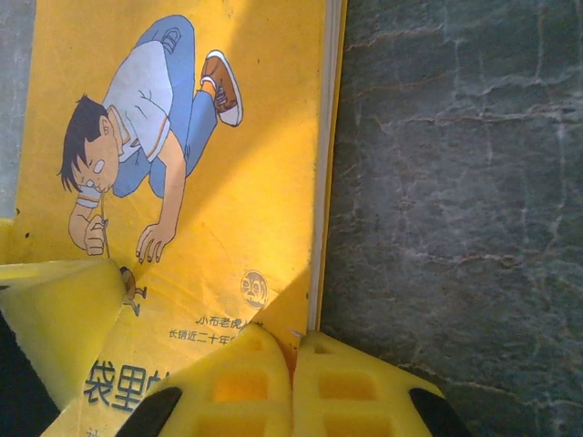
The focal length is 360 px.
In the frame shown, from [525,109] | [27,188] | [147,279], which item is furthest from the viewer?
[27,188]

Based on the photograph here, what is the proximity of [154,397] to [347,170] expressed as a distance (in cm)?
6.0

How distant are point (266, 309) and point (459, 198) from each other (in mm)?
50

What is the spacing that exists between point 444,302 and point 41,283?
90 mm

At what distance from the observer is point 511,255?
66 mm

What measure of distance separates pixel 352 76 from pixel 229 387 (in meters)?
0.074

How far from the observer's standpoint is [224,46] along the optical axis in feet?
0.307

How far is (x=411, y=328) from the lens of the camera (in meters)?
0.076

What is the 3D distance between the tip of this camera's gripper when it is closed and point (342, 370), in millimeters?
25

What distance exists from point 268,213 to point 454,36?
5.5cm

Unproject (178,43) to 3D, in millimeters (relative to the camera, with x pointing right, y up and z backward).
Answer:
(-34, 50, -102)

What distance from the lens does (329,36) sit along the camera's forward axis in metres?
0.082

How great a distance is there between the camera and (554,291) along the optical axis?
62 mm

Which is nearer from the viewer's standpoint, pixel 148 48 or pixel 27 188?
pixel 148 48

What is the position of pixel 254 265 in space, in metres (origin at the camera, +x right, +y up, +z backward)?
(-0.010, -0.012, -0.089)

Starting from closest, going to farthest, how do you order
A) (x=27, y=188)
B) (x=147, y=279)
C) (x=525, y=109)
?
(x=525, y=109) < (x=147, y=279) < (x=27, y=188)

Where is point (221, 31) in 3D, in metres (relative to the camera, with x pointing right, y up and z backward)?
(-0.020, 0.049, -0.094)

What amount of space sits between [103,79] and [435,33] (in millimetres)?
106

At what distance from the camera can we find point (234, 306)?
0.301ft

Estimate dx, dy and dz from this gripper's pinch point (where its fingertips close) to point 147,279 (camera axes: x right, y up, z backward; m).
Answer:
(-0.045, 0.016, -0.014)

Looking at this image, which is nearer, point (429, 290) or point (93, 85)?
point (429, 290)

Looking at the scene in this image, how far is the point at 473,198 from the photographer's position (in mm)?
70

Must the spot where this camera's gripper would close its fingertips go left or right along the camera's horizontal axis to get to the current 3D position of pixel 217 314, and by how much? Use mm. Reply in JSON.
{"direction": "left", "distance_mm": 21}

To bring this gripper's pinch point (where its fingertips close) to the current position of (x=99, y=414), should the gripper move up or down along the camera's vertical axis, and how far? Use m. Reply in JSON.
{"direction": "down", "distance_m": 0.030}

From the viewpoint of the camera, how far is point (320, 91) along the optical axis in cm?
8.1

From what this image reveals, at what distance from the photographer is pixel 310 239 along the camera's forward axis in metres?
0.082

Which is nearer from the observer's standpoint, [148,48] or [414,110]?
[414,110]
